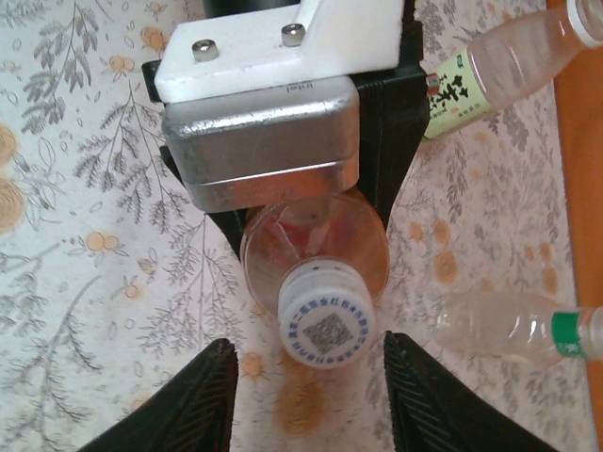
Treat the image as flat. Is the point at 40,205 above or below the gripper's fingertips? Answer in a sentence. In the image, the point at 40,205 is above the gripper's fingertips.
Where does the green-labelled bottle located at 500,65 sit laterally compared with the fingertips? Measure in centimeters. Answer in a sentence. Relative to the jaws, the side-to-side position of the green-labelled bottle located at 500,65 is 15.0 centimeters to the right.
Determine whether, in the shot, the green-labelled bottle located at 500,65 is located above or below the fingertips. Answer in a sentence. The green-labelled bottle located at 500,65 appears above the fingertips in the shot.
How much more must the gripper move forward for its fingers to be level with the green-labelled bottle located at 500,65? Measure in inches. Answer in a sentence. The green-labelled bottle located at 500,65 lies ahead of the gripper tips, along the gripper axis, by 9.3 inches.
